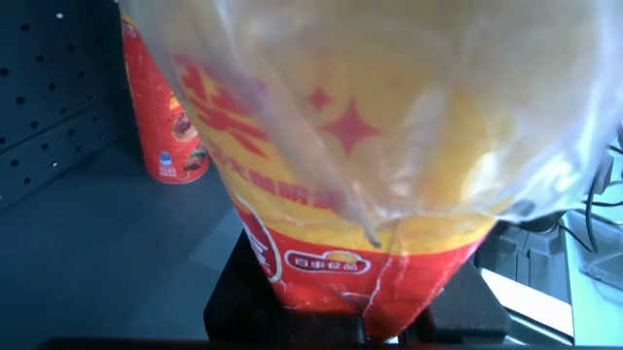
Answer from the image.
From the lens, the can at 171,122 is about 0.270 metres away.
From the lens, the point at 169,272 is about 0.276 metres away.
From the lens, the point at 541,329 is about 0.394 metres away.
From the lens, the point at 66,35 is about 0.245 metres away.
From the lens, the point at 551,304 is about 0.414 metres away.
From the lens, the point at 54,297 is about 0.239 metres away.
